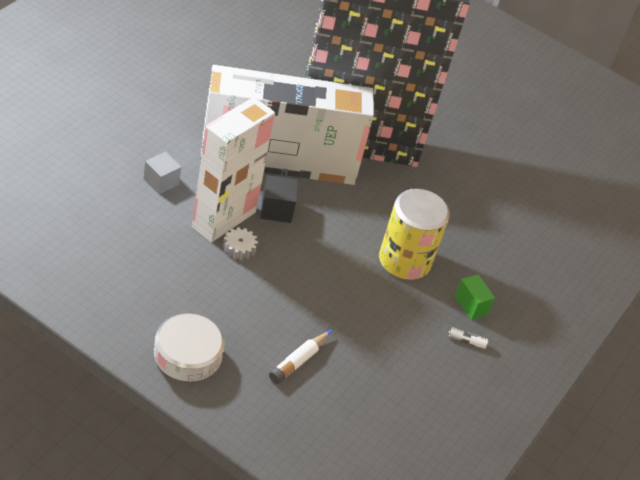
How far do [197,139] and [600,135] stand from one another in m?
0.648

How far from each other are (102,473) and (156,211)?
0.683 m

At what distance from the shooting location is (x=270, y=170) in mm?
1778

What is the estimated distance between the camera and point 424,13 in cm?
164.0

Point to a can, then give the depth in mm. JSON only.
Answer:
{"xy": [189, 347], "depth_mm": 1508}

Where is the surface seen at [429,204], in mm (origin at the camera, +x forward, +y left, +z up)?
(1639, -145, 47)

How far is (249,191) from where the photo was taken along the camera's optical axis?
167.1cm

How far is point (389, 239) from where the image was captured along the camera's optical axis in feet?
5.444

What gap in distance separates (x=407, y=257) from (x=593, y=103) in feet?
1.814

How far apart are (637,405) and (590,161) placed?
2.504ft

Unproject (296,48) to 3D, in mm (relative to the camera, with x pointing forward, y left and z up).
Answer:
(1985, 38, 308)

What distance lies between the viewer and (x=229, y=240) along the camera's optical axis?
1.661m

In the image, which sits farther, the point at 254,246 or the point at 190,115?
the point at 190,115

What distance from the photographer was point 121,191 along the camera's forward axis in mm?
1710

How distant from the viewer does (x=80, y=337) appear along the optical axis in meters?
1.533

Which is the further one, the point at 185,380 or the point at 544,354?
the point at 544,354

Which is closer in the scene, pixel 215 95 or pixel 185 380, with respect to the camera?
pixel 185 380

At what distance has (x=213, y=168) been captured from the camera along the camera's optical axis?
1585 mm
